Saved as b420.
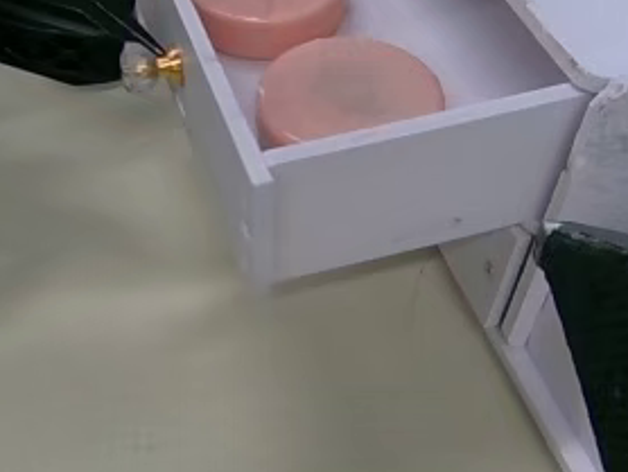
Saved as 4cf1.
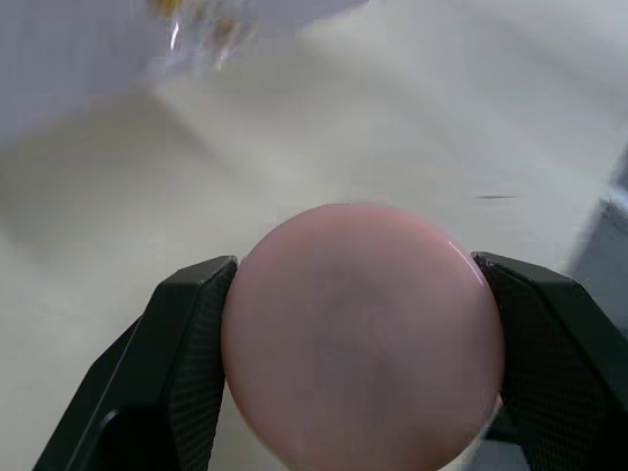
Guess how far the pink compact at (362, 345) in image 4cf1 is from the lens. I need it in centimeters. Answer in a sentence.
Measured from the camera, the pink compact at (362, 345) in image 4cf1 is 7.6 cm away.
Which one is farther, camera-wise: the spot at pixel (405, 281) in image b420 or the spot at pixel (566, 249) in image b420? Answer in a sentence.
Between the spot at pixel (405, 281) in image b420 and the spot at pixel (566, 249) in image b420, the one lying at greater depth is the spot at pixel (405, 281) in image b420.
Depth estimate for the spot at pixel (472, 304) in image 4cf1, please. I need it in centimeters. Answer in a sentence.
The distance from the camera to the spot at pixel (472, 304) in image 4cf1 is 7.9 cm.
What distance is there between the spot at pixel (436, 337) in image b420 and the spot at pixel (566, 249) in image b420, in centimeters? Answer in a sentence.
The actual distance between the spot at pixel (436, 337) in image b420 and the spot at pixel (566, 249) in image b420 is close to 20.9 cm.
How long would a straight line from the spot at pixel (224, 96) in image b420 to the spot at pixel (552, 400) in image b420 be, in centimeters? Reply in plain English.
Straight-line distance, the spot at pixel (224, 96) in image b420 to the spot at pixel (552, 400) in image b420: 14.2 cm.
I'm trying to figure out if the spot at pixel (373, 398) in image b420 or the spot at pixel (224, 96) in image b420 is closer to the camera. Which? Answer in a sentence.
Of the spot at pixel (373, 398) in image b420 and the spot at pixel (224, 96) in image b420, the lower depth value goes to the spot at pixel (224, 96) in image b420.
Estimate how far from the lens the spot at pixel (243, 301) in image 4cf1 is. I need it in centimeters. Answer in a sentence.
The image puts the spot at pixel (243, 301) in image 4cf1 at a depth of 8.0 cm.
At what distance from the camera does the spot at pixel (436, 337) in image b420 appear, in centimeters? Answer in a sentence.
The depth of the spot at pixel (436, 337) in image b420 is 31.0 cm.
